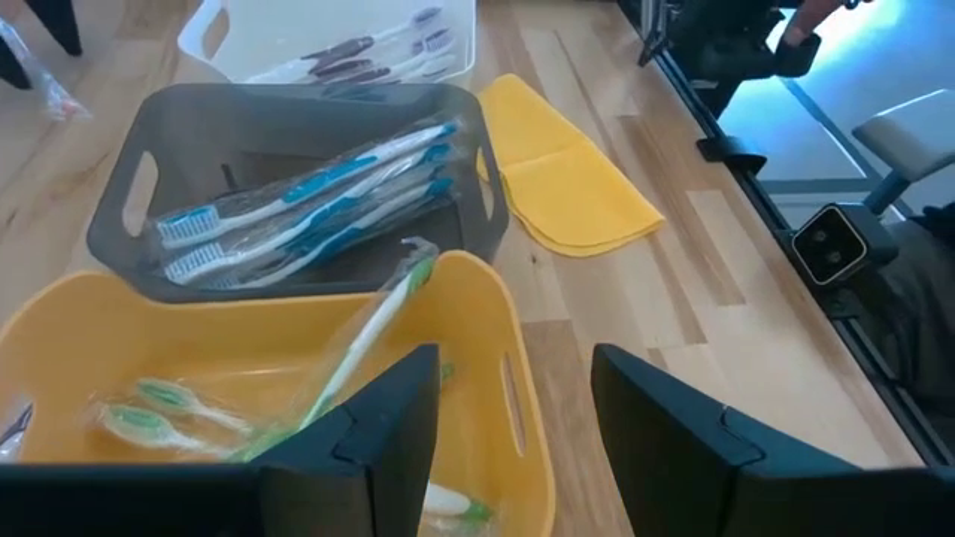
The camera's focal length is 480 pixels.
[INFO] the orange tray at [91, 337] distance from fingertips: 21.5 cm
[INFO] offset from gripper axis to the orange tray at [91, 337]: left by 18.6 cm and down by 4.6 cm
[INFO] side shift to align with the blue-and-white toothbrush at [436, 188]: left by 4.1 cm
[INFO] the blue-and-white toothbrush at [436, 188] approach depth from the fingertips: 23.7 cm
